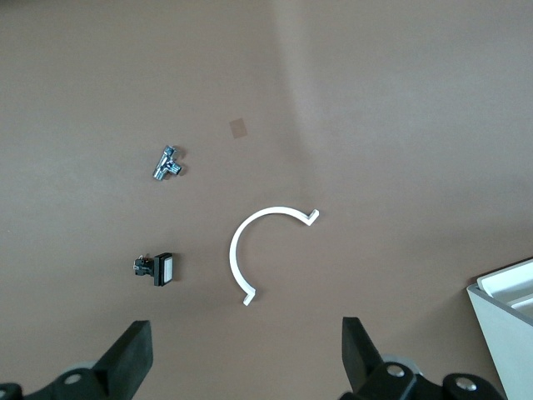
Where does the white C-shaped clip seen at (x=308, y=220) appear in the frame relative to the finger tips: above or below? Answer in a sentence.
The white C-shaped clip seen at (x=308, y=220) appears above the finger tips in the frame.
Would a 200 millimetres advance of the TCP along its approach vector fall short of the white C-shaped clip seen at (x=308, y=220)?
Yes
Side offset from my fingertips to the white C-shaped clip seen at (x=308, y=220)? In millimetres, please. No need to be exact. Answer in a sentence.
It's 75 millimetres right.
